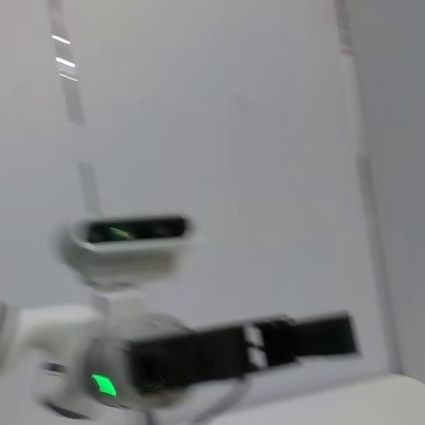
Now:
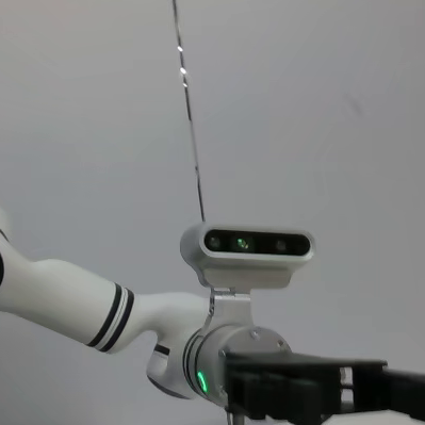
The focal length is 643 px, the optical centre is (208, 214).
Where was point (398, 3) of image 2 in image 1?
[286, 2]
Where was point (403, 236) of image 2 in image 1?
[296, 232]
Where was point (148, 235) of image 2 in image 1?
[38, 240]
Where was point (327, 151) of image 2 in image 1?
[221, 150]
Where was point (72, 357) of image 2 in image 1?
out of view
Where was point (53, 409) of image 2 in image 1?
out of view
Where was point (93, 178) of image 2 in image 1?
out of view
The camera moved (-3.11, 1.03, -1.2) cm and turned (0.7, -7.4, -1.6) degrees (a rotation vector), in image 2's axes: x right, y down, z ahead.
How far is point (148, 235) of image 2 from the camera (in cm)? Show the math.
Same point in image 1: (38, 240)
Lens distortion: small
Without the rotation = (38, 240) rotated by (-0.7, 7.4, 1.6) degrees = (124, 244)
Disparity in x = 124 - 148 = -24 px
Pixels from centre = 124 - 208 = -84 px
Depth = (focal length · move right - pixels from centre · move ahead) / disparity = (643 · (-3.11) - (-84) · (-1.2)) / (-24) = (-1999.73 - 100.8) / (-24) = -2100.53 / (-24) = 87.5 cm
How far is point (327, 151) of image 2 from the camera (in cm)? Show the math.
Same point in image 1: (221, 150)
Lens distortion: small
Without the rotation = (221, 150) rotated by (-0.7, 7.4, 1.6) degrees = (306, 159)
Disparity in x = 306 - 327 = -21 px
Pixels from centre = 306 - 208 = 98 px
Depth = (focal length · move right - pixels from centre · move ahead) / disparity = (643 · (-3.11) - 98 · (-1.2)) / (-21) = (-1999.73 - (-117.6)) / (-21) = -1882.13 / (-21) = 89.6 cm
